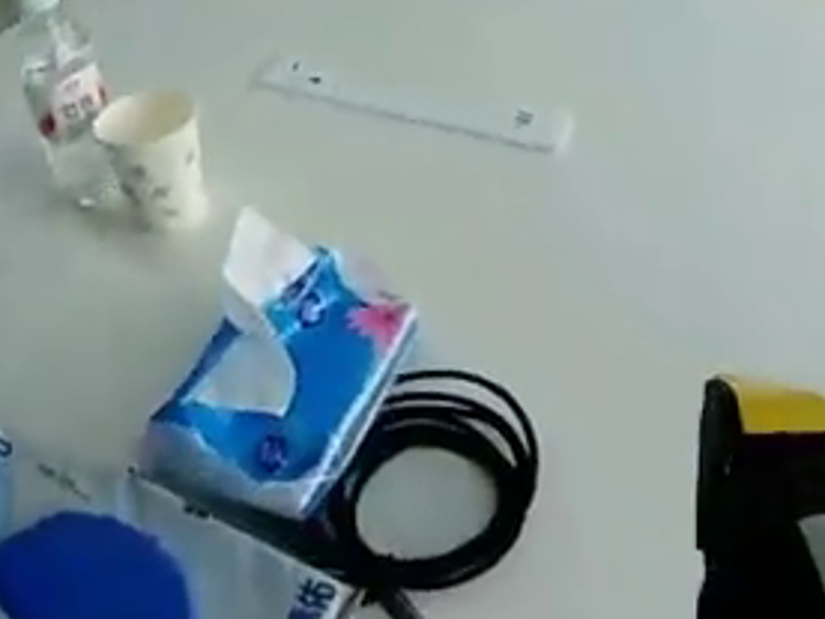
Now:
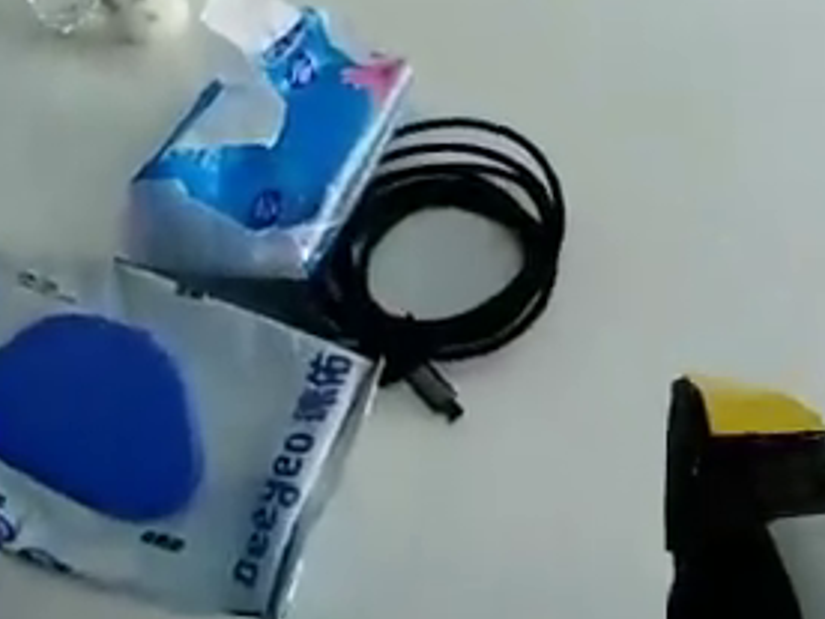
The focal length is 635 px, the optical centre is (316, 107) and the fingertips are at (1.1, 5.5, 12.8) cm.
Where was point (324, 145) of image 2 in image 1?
[328, 395]
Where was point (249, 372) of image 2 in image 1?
[246, 586]
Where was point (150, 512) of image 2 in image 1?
out of view
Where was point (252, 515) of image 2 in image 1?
out of view
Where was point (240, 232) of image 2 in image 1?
[246, 481]
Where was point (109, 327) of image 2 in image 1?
[120, 528]
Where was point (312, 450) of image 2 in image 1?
out of view
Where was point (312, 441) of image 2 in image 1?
out of view
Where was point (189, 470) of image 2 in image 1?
out of view
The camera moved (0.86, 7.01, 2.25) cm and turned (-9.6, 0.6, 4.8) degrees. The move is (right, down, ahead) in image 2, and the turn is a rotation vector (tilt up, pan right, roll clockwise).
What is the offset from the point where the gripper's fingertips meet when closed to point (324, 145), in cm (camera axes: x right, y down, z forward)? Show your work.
Match in image 1: (328, 395)
Lens distortion: too large to triangulate
Depth by eye ~ 26.7 cm
Right of the camera = (x - centre x) * depth / focal length = (324 - 316) * 26.7 / 635 = 0.3 cm
Down from the camera = (y - centre y) * depth / focal length = (145 - 107) * 26.7 / 635 = 1.6 cm
From the fingertips = (right, down, depth) - fingertips = (0.3, 1.6, 26.7) - (1.1, 5.5, 12.8) = (-0.8, -3.9, 13.9) cm
Between the fingers? no
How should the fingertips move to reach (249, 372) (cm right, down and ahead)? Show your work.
Match in image 1: (246, 586)
Lens distortion: too large to triangulate
Depth by eye ~ 22.6 cm
Right of the camera ~ -2.6 cm
Down from the camera ~ 10.1 cm
From the fingertips = (right, down, depth) - fingertips = (-2.6, 10.1, 22.6) - (1.1, 5.5, 12.8) = (-3.7, 4.6, 9.8) cm
Between the fingers? no
